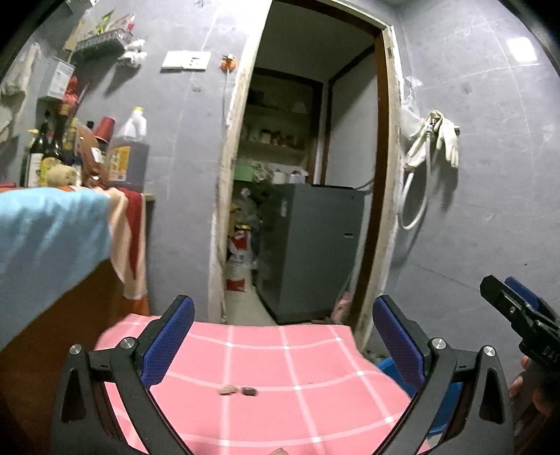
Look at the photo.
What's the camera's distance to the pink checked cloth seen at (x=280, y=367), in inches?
Approximately 12.3 in.
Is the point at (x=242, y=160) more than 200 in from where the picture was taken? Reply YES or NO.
NO.
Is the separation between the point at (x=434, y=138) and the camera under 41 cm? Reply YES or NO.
NO.
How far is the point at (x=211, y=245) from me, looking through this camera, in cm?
Approximately 69.2 cm.
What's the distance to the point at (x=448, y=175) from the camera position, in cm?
Approximately 66.8 cm.
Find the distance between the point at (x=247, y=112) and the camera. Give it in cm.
Approximately 178.8 cm.
